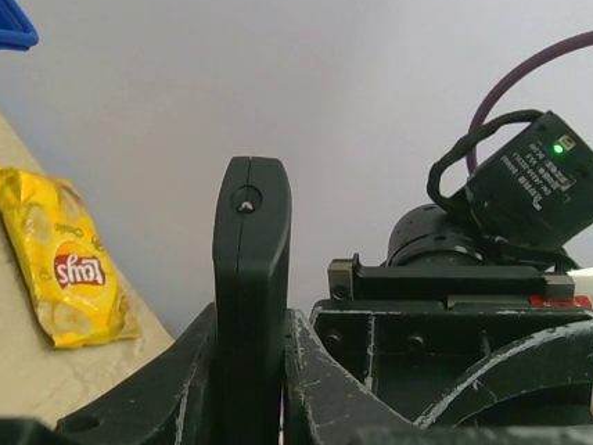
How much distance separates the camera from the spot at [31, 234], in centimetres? 60.0 cm
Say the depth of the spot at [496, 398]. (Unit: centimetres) 17.7 cm
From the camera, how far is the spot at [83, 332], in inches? 23.7 in
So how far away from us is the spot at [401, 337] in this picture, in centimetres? 19.5 cm
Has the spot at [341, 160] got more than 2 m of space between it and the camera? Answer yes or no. no
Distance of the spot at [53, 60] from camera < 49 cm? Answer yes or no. no
